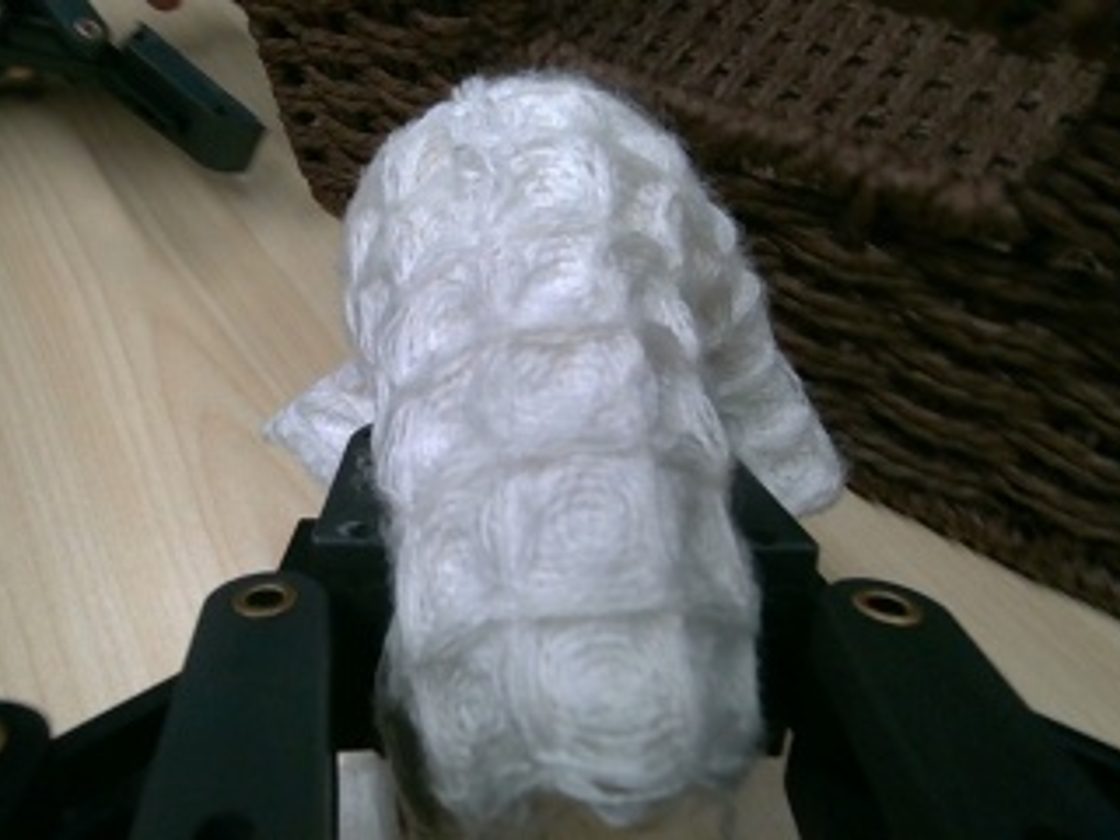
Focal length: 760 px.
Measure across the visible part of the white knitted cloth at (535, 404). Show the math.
Physical size ≈ 7.0 cm
Edges: (414, 124), (702, 788)
Size in pixels = √((702 − 414)² + (788 − 124)²) = 724 px
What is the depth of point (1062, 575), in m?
0.138
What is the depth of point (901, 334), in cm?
12.3
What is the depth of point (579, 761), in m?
0.057
